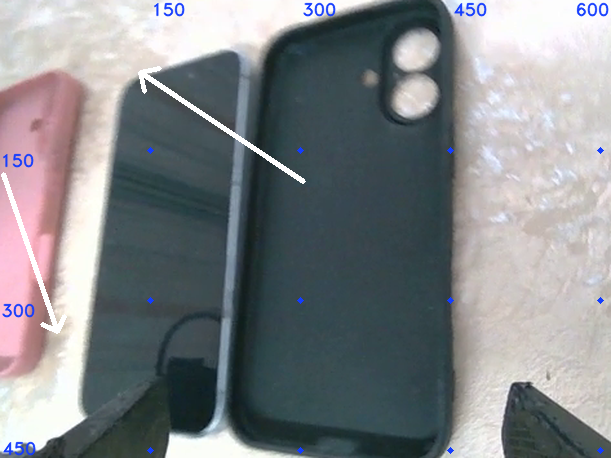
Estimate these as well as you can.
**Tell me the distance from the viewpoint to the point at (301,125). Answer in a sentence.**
As far as I can tell, the point at (301,125) is 18.7 centimeters from the camera.

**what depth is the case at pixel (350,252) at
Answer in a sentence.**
The distance between the lens and the case at pixel (350,252) is 16.4 centimeters.

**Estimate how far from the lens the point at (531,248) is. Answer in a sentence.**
Relative to the camera, the point at (531,248) sits at a depth of 14.2 centimeters.

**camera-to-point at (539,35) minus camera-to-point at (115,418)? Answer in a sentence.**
Seen from the camera, the point at (539,35) lies further off than the point at (115,418) by about 7.9 centimeters.

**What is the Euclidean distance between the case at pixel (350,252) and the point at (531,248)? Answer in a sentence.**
Taking depth into account, the case at pixel (350,252) and the point at (531,248) are 5.5 centimeters apart.

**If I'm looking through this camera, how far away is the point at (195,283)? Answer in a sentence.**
In this image, the depth of the point at (195,283) is roughly 19.0 centimeters.

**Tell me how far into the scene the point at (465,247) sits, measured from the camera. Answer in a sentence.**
The point at (465,247) has a depth from the camera of 15.1 centimeters.

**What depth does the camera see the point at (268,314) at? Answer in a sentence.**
The camera sees the point at (268,314) at a depth of 17.3 centimeters.

